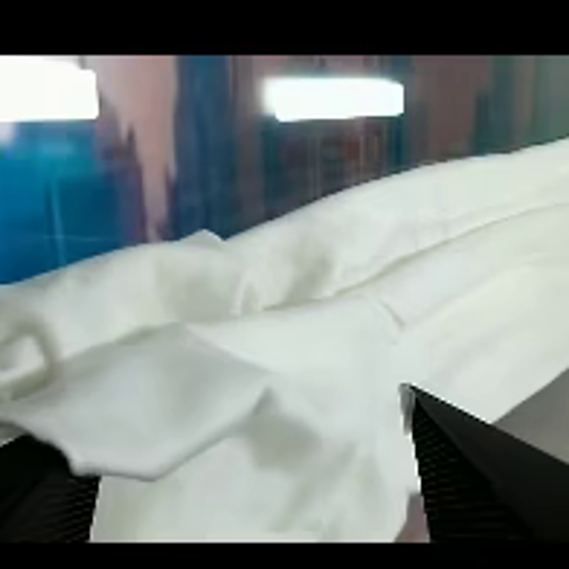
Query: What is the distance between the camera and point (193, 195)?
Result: approx. 26.2 cm
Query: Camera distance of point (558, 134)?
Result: approx. 52.2 cm
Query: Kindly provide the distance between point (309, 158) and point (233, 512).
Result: approx. 15.5 cm
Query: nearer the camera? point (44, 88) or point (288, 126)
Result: point (44, 88)
